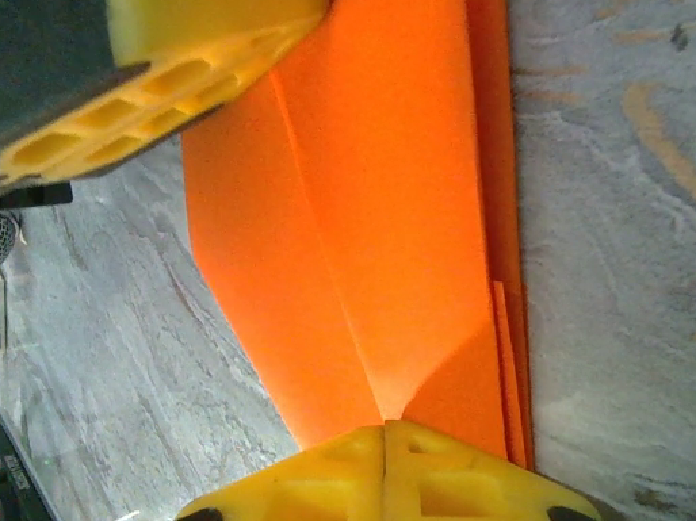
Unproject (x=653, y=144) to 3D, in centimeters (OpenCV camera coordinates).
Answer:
(3.5, -1.3, 5.9)

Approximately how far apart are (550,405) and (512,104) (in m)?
0.04

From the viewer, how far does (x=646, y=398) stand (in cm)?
6.3

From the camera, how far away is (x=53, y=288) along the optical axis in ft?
0.85

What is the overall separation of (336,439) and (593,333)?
42 mm

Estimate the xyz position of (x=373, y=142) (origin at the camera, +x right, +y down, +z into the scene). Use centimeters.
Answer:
(0.4, -1.9, 8.7)

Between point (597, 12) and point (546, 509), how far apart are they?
2.36 inches

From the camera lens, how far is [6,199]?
122 mm

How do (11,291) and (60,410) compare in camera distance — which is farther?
(11,291)

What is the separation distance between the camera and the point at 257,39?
85 mm

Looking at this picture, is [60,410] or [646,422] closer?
[646,422]

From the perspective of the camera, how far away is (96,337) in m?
0.22

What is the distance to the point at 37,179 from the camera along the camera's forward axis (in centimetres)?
9.9

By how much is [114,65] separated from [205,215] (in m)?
0.07

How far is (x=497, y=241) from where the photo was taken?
7.4 cm

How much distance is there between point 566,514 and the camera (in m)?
0.06

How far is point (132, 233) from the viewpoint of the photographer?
17.8 centimetres

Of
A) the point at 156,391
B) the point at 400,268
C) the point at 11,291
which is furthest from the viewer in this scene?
the point at 11,291

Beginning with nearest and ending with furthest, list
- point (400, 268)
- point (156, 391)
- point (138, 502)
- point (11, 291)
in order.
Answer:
1. point (400, 268)
2. point (156, 391)
3. point (138, 502)
4. point (11, 291)

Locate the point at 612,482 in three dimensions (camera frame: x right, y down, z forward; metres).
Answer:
(0.035, 0.029, 0.068)

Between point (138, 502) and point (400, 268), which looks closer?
point (400, 268)

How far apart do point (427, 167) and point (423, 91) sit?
0.01 metres
